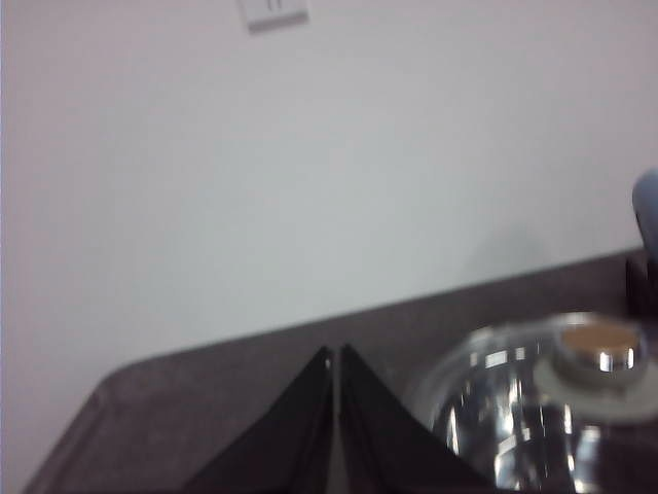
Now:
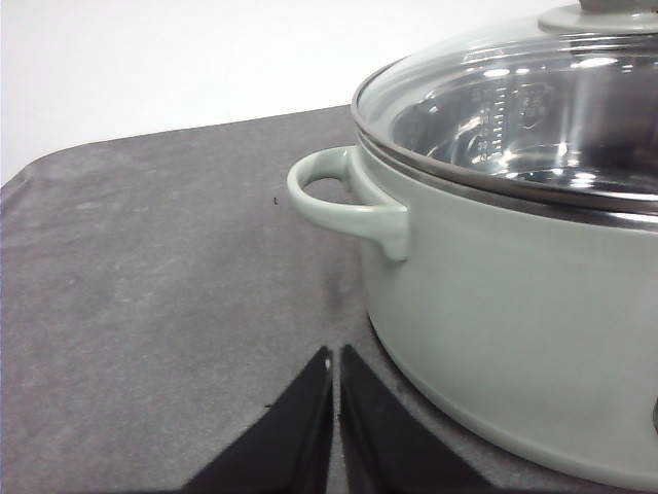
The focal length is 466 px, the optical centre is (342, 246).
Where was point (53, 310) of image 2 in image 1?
out of view
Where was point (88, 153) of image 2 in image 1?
[153, 370]
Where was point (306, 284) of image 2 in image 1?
out of view
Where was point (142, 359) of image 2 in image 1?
out of view
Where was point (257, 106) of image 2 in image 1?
[300, 315]
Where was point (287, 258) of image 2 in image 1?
out of view
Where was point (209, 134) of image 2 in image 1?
[258, 345]
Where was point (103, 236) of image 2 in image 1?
[173, 478]
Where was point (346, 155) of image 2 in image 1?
hidden
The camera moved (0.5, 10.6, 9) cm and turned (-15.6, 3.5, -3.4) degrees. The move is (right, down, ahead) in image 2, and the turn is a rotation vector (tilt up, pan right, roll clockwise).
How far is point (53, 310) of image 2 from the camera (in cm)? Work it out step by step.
Match in image 1: out of view, so can't triangulate
Depth by eye ≈ 36.4 cm
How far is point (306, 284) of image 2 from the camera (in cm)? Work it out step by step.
Match in image 1: out of view, so can't triangulate
Depth by eye ≈ 35.3 cm
